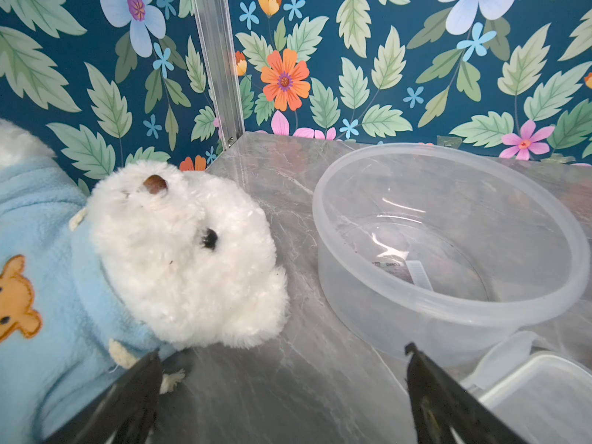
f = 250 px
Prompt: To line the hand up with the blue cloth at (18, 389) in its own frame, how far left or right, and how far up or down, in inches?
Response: In the gripper's frame, pointing the fingers straight at the blue cloth at (18, 389) calls for a shift of 5 in left and 1 in down.

